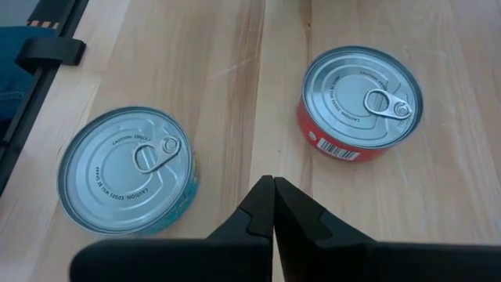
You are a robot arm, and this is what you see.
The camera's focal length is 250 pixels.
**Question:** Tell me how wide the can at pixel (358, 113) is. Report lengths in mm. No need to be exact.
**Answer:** Approximately 83 mm

